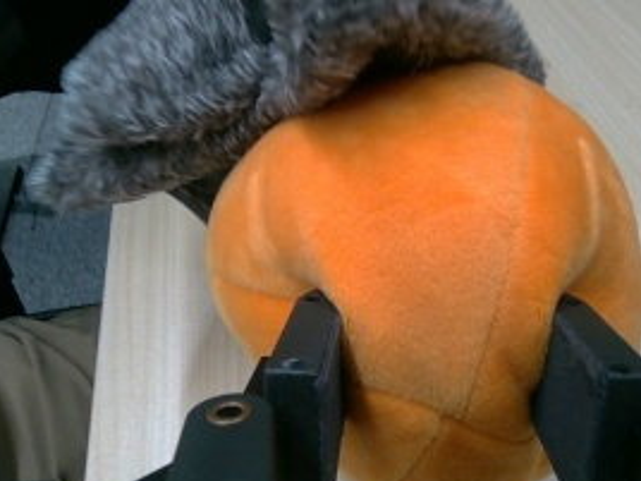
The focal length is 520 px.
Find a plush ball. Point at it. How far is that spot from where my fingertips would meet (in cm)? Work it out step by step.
Where the fingertips would meet: pixel (425, 317), depth ≈ 11.2 cm
Plush ball: pixel (429, 202), depth ≈ 8.5 cm
Ahead = object depth − fingertip depth = 8.5 − 11.2 = -2.7 cm
Right of the fingertips ≈ -0.2 cm
Down from the fingertips ≈ -2.0 cm
Straight-line distance = √(ahead² + right² + down²) = √((-2.7)² + (-0.2)² + (-2.0)²) = 3.4 cm
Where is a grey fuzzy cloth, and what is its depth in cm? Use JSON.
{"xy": [199, 70], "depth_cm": 12.8}
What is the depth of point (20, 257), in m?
1.11
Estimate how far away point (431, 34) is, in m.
0.09
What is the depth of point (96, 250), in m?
1.13
